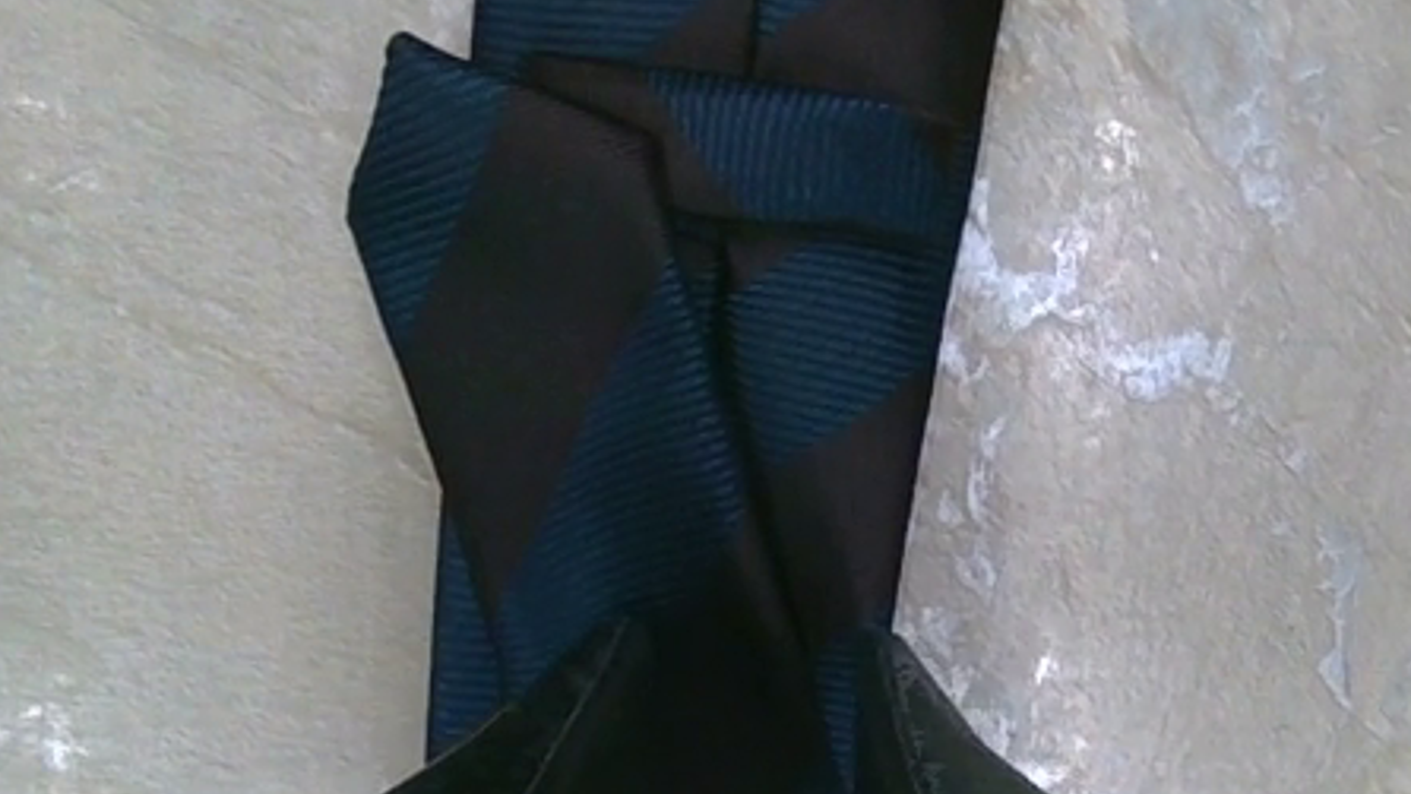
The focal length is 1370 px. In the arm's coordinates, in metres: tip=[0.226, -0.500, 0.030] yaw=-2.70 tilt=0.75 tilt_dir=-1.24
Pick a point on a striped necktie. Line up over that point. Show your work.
Striped necktie: at (665, 181)
Going straight down, the gripper lands at: (749, 640)
Offset right in the picture ≈ -0.009 m
Offset up in the picture ≈ 0.049 m
Picture right, in the arm's axes = (cos(yaw), sin(yaw)) = (cos(-2.70), sin(-2.70)) = (-0.904, -0.427)
Picture up, in the arm's axes = (-sin(yaw), cos(yaw)) = (0.427, -0.904)
Move = offset right × picture right + offset up × picture up = -0.009 × (-0.904, -0.427) + 0.049 × (0.427, -0.904) = (0.029, -0.040) m
New position = tip + move = (0.226, -0.500) + (0.029, -0.040) = (0.255, -0.540) m
Length of the move = √(0.029² + (-0.040)²) = 0.049 m
Lined up before the move (within 0.02 m)? 0.049 ≥ 0.02, so no
